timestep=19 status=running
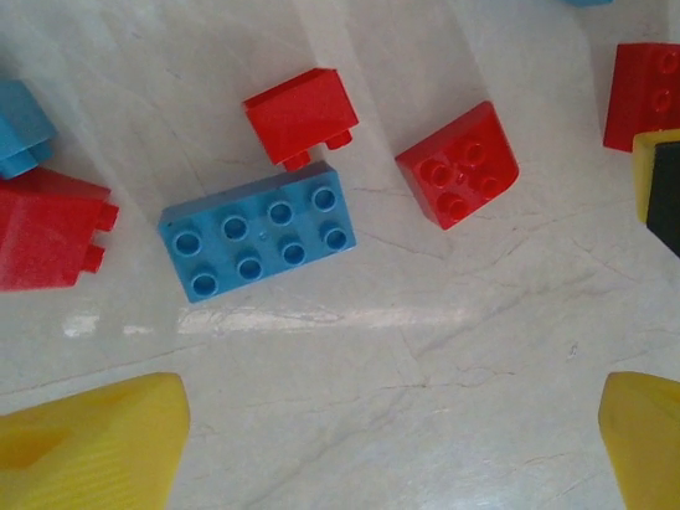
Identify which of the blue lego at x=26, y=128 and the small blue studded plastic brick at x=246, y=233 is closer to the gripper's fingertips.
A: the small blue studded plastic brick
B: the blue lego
A
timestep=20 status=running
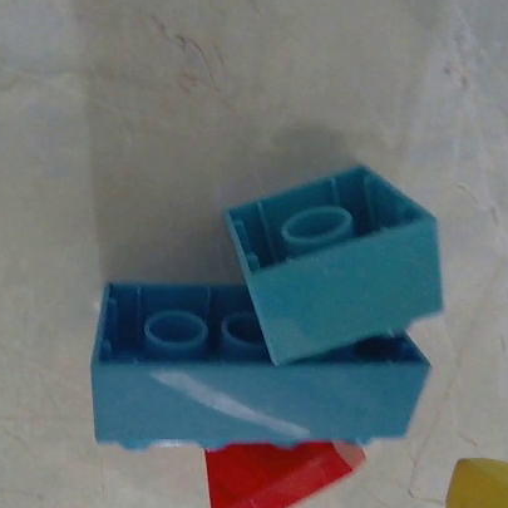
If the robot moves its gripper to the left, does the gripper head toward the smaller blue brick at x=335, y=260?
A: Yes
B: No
B
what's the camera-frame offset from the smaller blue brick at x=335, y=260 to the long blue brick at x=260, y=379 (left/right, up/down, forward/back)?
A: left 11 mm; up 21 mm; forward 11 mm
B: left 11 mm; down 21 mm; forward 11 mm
B
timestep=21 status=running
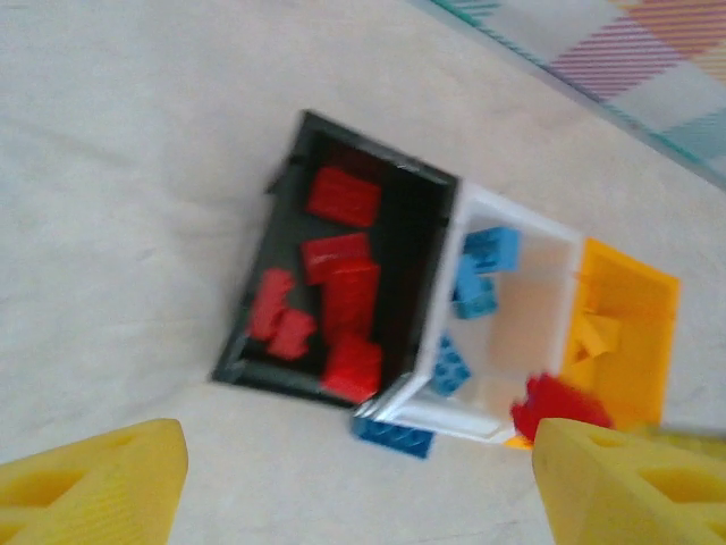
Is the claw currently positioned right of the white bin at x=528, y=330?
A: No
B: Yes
A
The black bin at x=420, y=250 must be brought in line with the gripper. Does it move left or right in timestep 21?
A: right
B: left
B
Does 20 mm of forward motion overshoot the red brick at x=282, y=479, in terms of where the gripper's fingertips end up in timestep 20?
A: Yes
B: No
A
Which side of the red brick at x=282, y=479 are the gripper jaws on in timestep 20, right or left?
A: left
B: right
A
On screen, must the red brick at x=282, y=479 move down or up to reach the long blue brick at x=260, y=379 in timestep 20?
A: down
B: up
B
